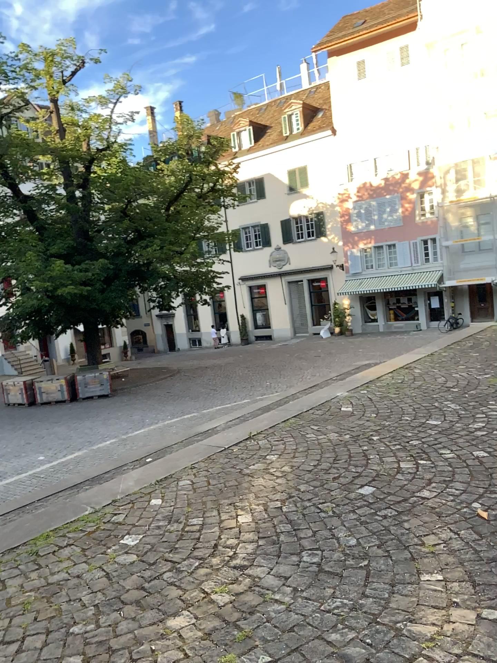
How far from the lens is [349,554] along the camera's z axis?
2615 mm

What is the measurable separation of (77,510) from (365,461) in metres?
1.93

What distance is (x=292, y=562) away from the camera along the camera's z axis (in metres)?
2.60

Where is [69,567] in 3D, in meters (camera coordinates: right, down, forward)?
(-0.88, 1.21, 2.76)

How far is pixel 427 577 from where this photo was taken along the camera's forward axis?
2365 mm

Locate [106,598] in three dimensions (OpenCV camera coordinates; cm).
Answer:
(-62, 121, 245)

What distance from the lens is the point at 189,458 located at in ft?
14.0

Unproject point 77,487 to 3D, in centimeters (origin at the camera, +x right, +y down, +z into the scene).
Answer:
(-113, 109, 370)

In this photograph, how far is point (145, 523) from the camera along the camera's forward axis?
3.19 metres

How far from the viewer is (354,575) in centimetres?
244

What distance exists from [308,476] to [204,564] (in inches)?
47.4

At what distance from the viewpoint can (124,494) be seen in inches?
144

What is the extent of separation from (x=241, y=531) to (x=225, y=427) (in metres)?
2.01

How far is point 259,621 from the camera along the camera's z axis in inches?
86.5

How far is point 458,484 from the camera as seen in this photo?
3283 millimetres
